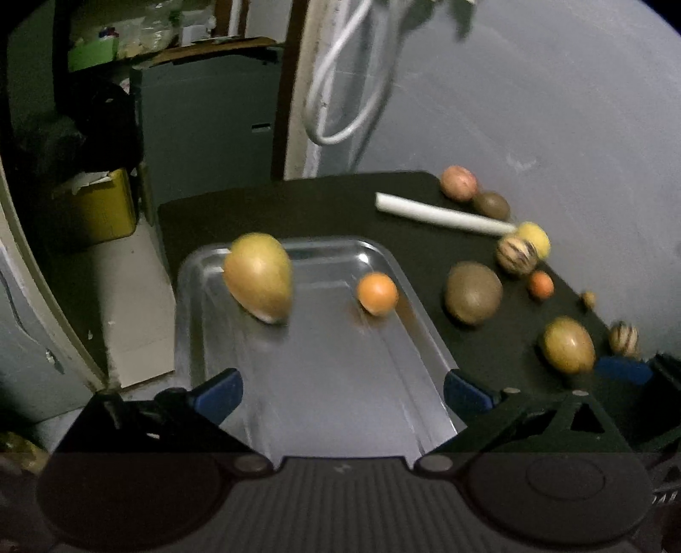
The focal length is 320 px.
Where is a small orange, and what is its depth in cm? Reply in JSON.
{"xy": [377, 290], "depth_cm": 25.6}
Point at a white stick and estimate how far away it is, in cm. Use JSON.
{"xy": [388, 204], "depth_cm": 38.5}
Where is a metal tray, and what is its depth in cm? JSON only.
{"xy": [339, 381], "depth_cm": 22.7}
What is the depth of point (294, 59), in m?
0.552
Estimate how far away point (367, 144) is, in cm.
68.4
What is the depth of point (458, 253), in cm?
37.4
